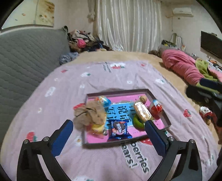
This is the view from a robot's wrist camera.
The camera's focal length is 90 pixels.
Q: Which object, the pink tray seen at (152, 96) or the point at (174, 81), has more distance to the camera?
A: The point at (174, 81)
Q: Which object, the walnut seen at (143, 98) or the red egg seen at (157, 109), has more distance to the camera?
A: The walnut
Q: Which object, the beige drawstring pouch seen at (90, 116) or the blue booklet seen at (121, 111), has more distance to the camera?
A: The blue booklet
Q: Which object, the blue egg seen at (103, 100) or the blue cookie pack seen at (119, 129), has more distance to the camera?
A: The blue egg
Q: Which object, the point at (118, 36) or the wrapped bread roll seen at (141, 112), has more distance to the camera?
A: The point at (118, 36)
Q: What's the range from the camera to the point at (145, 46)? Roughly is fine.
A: 233 centimeters
